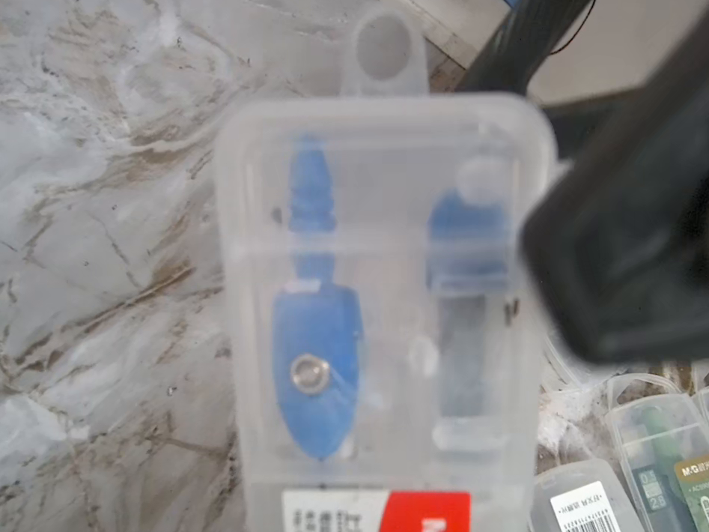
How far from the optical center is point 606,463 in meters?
0.209

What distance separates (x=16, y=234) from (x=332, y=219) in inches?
9.11

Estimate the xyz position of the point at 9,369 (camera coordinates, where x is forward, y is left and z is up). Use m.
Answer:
(0.213, 0.138, -0.040)

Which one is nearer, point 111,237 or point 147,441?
point 147,441

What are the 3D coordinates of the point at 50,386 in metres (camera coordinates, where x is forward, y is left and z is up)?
(0.211, 0.122, -0.047)

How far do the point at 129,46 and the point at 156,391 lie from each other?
0.581 ft

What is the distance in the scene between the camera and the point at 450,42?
1.020 feet

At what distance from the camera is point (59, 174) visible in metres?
0.256

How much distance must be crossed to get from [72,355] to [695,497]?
0.269 meters

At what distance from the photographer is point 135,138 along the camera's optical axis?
0.268 meters

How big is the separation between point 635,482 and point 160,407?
206 millimetres

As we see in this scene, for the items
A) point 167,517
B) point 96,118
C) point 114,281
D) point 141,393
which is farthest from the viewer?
point 96,118

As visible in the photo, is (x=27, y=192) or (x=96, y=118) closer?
(x=27, y=192)

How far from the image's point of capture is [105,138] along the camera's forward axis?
0.267 metres

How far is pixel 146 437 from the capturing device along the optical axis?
0.670ft

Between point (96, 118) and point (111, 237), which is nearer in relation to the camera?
point (111, 237)

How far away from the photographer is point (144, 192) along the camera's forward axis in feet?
0.836

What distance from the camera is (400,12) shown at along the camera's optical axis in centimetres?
31.8

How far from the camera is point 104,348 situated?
220 millimetres

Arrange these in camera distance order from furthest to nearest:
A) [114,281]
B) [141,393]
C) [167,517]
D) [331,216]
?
[114,281] → [141,393] → [167,517] → [331,216]

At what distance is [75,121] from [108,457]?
156 millimetres

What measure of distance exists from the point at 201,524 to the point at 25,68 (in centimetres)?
22.8

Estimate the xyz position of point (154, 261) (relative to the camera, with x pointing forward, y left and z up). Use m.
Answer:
(0.239, 0.089, 0.000)
